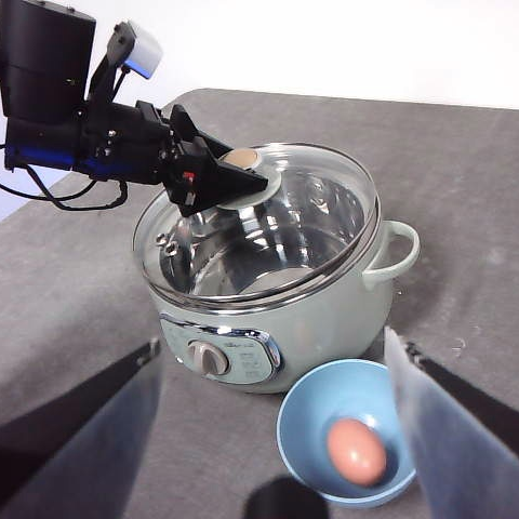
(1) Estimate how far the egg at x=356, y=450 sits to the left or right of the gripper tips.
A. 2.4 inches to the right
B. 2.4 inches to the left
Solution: A.
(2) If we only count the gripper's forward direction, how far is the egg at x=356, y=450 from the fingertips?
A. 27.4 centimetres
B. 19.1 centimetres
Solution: B.
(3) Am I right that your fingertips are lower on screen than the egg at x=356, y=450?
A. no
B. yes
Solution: A.
